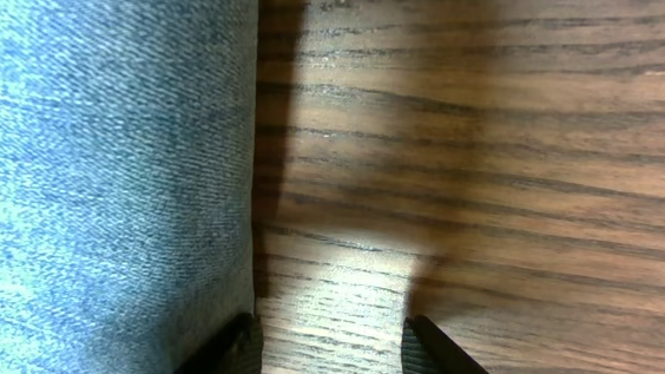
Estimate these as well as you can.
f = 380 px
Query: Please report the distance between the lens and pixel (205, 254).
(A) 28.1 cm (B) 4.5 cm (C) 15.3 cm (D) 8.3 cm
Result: D
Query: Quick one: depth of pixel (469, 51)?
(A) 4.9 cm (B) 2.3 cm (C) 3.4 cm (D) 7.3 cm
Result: D
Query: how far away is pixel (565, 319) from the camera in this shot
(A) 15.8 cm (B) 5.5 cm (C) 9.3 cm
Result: C
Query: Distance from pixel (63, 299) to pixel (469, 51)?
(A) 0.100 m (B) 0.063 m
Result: A
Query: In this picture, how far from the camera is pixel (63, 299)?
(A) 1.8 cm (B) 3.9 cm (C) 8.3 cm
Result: C
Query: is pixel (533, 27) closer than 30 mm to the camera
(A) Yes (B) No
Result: B
